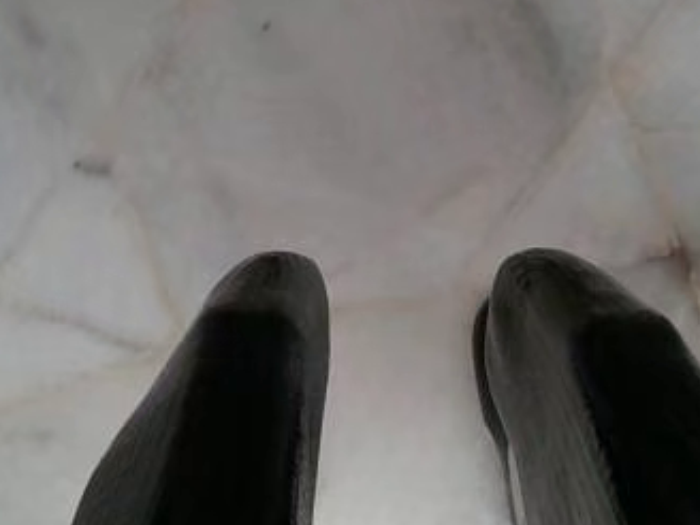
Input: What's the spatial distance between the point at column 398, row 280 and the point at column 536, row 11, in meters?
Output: 0.238m
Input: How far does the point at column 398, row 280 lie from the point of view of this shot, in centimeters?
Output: 68.1cm
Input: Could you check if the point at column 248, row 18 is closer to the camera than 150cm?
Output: Yes
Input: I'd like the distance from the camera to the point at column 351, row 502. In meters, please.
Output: 0.678m
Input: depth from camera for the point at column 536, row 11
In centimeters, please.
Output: 67.4cm
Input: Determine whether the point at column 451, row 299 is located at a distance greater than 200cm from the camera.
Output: No
